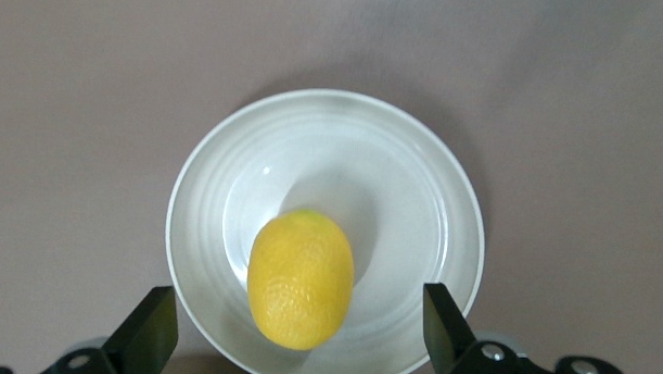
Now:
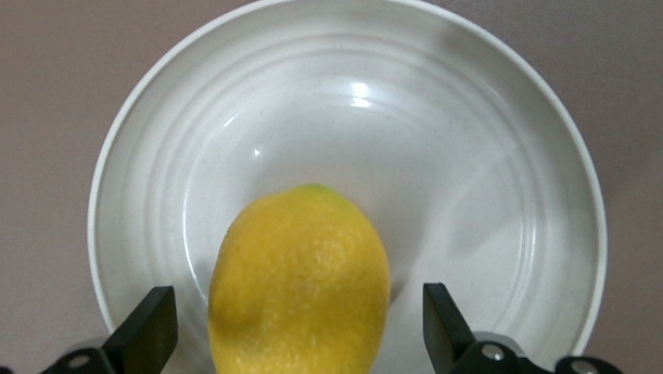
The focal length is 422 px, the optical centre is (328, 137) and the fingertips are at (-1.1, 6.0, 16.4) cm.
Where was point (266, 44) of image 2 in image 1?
[270, 119]
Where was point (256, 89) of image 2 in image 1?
[263, 146]
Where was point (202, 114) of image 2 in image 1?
[231, 163]
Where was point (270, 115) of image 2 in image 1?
[275, 161]
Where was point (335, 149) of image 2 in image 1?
[318, 181]
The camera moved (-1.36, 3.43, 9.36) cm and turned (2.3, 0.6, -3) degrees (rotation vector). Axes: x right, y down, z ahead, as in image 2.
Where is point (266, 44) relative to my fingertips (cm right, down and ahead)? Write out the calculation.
In image 1: (270, 119)
Lens distortion: small
Corrected for the turn = (270, 119) rotated by (-2.3, -0.6, 3) degrees = (266, 133)
Parallax in y = 133 - 44 = 89 px
Pixels from centre = 133 - 137 = -4 px
Depth = (focal length * move down - pixels from centre * move ahead) / parallax = (422 * 3.43 - (-4) * 9.36) / 89 = (1447.46 - (-37.44)) / 89 = 1484.9 / 89 = 16.7 cm
Right of the camera = (x - centre x) * depth / focal length = (266 - 328) * 16.7 / 422 = -2.5 cm
Down from the camera = (y - centre y) * depth / focal length = (44 - 137) * 16.7 / 422 = -3.7 cm
Offset = (right, down, depth) - fingertips = (-2.5, -3.7, 16.7) - (-1.1, 6.0, 16.4) = (-1.4, -9.7, 0.3) cm
Would closing now pinch that exact spot? no
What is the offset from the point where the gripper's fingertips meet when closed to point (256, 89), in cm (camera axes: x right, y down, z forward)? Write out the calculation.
In image 1: (263, 146)
Lens distortion: small
Corrected for the turn = (263, 146) rotated by (-2.3, -0.6, 3) degrees = (258, 159)
Parallax in y = 159 - 89 = 70 px
Pixels from centre = 159 - 137 = 22 px
Depth = (focal length * move down - pixels from centre * move ahead) / parallax = (422 * 3.43 - 22 * 9.36) / 70 = (1447.46 - 205.92) / 70 = 1241.54 / 70 = 17.7 cm
Right of the camera = (x - centre x) * depth / focal length = (256 - 328) * 17.7 / 422 = -3.0 cm
Down from the camera = (y - centre y) * depth / focal length = (89 - 137) * 17.7 / 422 = -2.0 cm
Offset = (right, down, depth) - fingertips = (-3.0, -2.0, 17.7) - (-1.1, 6.0, 16.4) = (-1.9, -8.0, 1.3) cm
Would closing now pinch that exact spot? no
